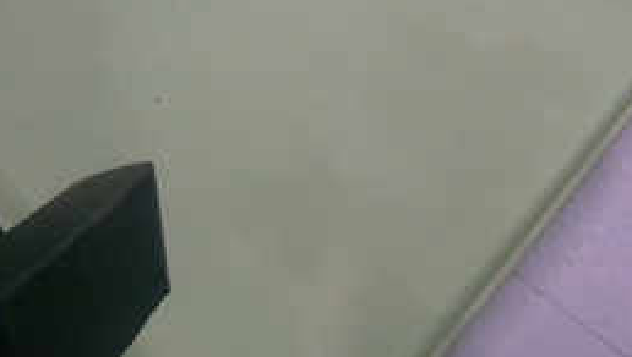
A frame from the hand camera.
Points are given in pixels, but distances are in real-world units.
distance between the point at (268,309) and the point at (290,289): 9 millimetres
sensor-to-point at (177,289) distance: 192 millimetres
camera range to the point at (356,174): 200 millimetres
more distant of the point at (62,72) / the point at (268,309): the point at (62,72)
